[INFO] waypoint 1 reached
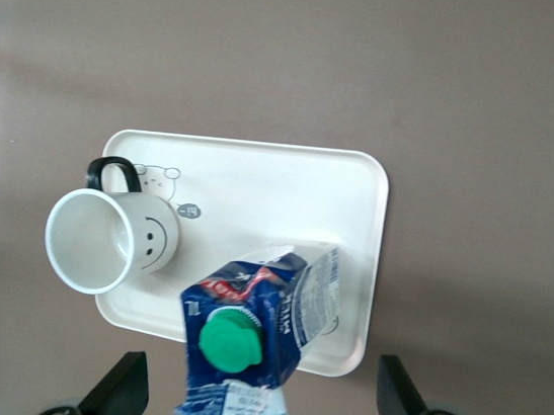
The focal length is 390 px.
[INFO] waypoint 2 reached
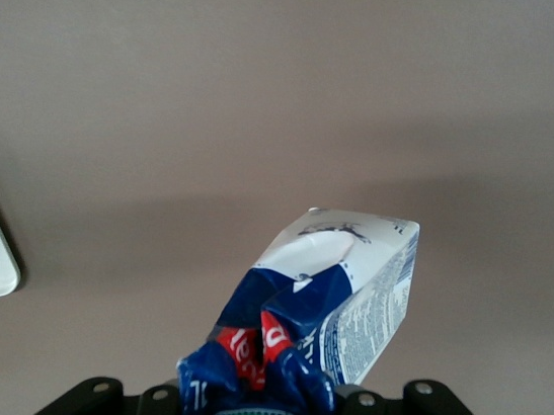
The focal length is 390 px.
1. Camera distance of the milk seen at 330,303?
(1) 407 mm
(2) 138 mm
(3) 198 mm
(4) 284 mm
2
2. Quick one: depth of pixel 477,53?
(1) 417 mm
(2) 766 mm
1
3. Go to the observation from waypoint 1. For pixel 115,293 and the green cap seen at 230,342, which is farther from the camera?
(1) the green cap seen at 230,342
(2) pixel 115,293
2
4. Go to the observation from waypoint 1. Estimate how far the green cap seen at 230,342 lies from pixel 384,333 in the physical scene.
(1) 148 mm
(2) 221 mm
2
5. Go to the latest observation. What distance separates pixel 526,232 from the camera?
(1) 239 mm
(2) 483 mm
2
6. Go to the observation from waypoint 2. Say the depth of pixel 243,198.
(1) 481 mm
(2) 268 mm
1
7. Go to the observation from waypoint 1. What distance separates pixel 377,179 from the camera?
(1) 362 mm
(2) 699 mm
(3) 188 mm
1
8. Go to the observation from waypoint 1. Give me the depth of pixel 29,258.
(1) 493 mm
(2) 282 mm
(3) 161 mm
1
